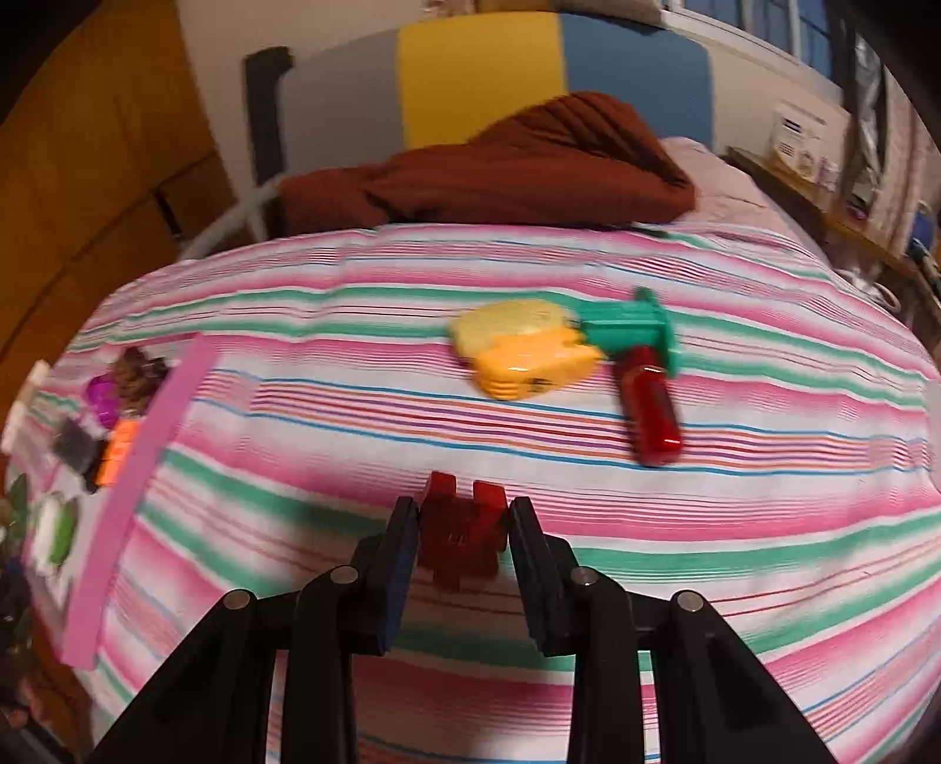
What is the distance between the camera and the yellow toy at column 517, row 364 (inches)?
The camera is 7.4 in from the yellow toy at column 517, row 364.

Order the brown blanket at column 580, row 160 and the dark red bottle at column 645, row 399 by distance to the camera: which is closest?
The dark red bottle, by the look of it.

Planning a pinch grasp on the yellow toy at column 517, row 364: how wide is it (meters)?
0.033 m

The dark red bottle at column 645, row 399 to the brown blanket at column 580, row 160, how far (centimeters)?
The distance is about 28.1 cm.

